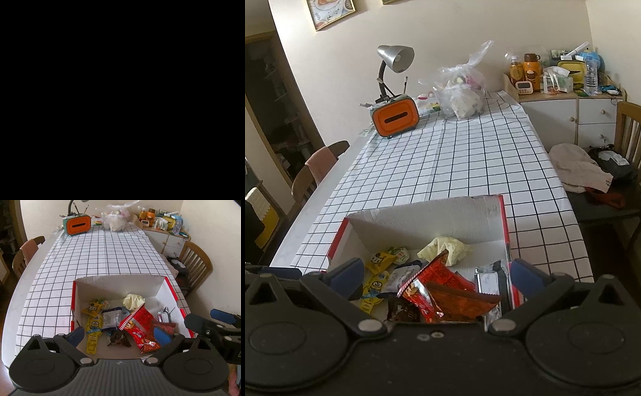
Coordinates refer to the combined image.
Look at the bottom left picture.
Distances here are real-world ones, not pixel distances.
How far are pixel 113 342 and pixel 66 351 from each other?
23.4 cm

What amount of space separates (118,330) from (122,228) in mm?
791

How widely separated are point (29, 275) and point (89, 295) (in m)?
0.387

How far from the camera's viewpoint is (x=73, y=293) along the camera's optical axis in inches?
10.31

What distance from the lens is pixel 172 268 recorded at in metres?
0.972

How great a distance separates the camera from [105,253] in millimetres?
564

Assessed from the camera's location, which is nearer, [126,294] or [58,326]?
[58,326]

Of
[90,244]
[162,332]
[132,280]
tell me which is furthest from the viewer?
[90,244]

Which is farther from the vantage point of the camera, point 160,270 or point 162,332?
point 160,270

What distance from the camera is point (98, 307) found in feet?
1.086

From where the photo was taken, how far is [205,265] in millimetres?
771

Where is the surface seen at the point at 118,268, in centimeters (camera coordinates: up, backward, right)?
(14.4, -49.6, -0.6)

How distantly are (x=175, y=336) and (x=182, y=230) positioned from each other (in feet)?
4.670

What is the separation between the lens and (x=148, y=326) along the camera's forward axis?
27.7cm

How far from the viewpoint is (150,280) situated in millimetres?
340

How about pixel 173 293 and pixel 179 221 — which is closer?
pixel 173 293

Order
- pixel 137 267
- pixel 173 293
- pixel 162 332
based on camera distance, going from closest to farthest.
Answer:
pixel 162 332 < pixel 173 293 < pixel 137 267

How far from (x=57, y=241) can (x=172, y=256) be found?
115.6cm

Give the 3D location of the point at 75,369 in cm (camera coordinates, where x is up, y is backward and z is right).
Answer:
(-3.9, -5.1, -2.5)

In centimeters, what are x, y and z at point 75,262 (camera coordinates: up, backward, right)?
(18.7, -49.9, -21.5)

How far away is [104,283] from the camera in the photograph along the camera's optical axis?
0.320 metres

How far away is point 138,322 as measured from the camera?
279mm

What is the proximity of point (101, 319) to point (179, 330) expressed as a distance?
22.8 cm
